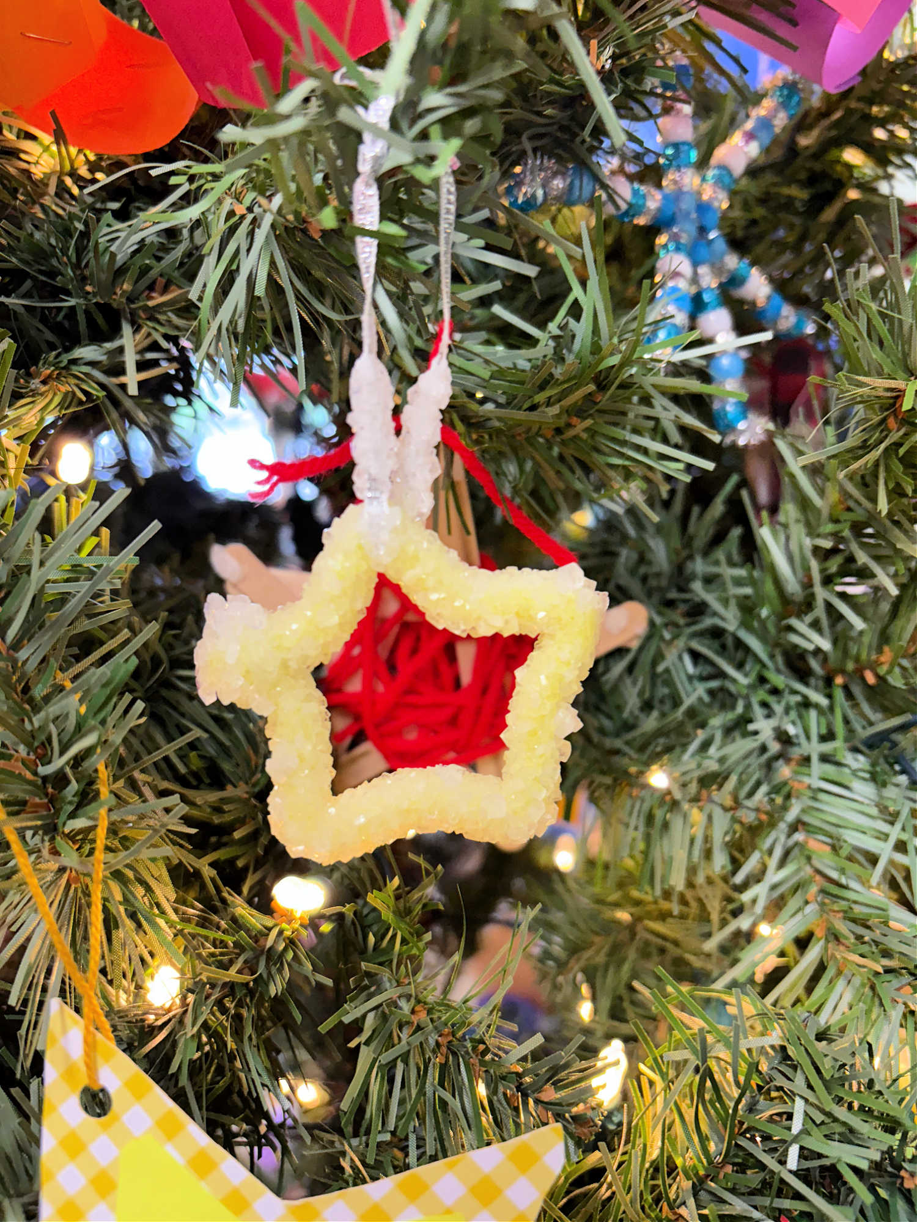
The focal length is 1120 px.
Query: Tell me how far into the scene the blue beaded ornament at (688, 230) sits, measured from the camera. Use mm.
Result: 260 mm
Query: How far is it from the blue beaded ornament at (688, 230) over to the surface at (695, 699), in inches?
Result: 4.3 in
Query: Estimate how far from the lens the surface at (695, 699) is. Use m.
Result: 0.260 m
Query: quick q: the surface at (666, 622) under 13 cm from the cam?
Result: nope
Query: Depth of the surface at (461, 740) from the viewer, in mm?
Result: 228 mm
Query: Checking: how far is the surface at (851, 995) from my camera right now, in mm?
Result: 215 mm
